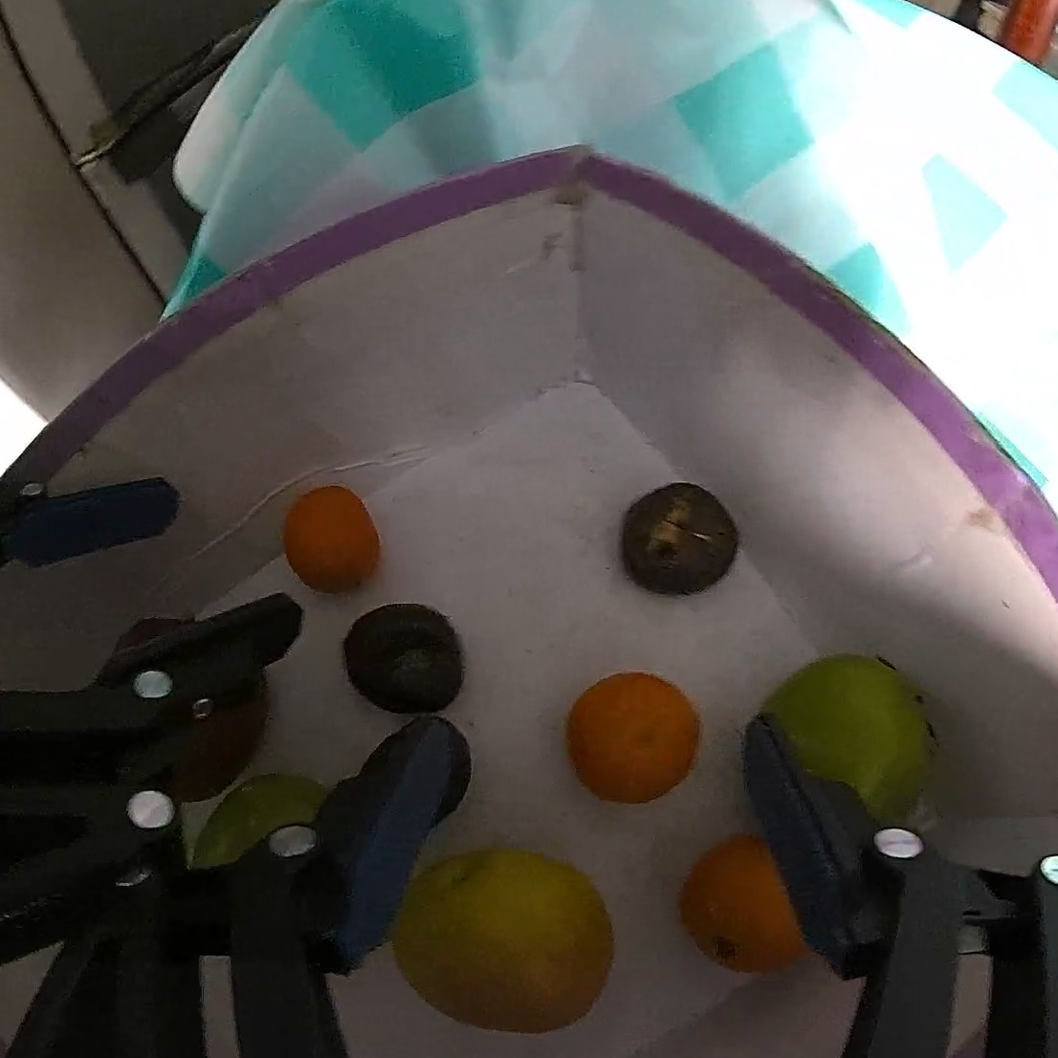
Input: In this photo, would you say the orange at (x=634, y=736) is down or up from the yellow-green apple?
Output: up
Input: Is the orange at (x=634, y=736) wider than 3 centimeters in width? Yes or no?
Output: yes
